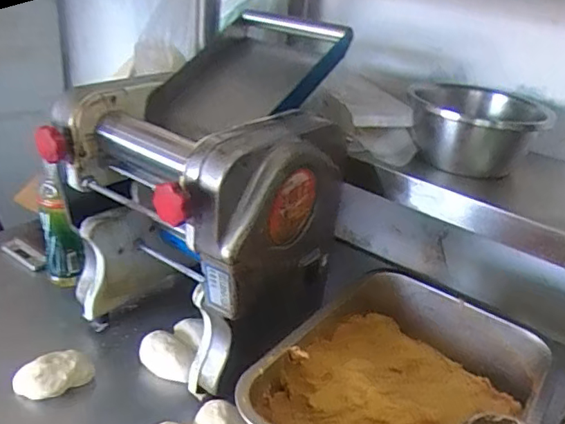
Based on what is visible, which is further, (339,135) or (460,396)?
(339,135)

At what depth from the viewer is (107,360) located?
2.468ft

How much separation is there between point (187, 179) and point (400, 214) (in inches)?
22.17

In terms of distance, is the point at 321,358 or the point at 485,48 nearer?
the point at 321,358

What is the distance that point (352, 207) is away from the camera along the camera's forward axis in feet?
3.365

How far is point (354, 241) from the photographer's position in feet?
3.715

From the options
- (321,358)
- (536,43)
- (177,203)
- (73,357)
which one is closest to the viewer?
(177,203)

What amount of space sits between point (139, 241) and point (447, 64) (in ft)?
1.936

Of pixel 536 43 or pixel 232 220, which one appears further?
pixel 536 43

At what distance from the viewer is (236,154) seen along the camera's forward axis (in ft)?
1.747

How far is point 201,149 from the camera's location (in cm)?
55.0

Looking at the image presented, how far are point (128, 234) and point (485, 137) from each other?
51.7 centimetres

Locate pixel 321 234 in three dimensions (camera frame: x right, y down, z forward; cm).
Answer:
(6.4, 3.7, 85.7)

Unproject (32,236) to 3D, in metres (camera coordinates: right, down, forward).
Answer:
(-0.494, 0.049, 1.040)

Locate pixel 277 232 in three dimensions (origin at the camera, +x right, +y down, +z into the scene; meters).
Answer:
(-0.006, 0.024, 0.612)

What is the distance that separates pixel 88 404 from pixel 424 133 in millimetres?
628

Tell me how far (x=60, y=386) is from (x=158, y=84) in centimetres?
40.7

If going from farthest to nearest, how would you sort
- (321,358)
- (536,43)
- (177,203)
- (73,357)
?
(536,43) → (73,357) → (321,358) → (177,203)

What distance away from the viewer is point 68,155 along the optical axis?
0.648m

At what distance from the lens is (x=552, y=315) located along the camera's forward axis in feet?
3.161

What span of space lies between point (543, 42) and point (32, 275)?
2.942 ft

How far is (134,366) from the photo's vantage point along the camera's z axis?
0.736 metres

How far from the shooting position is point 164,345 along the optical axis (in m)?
0.719
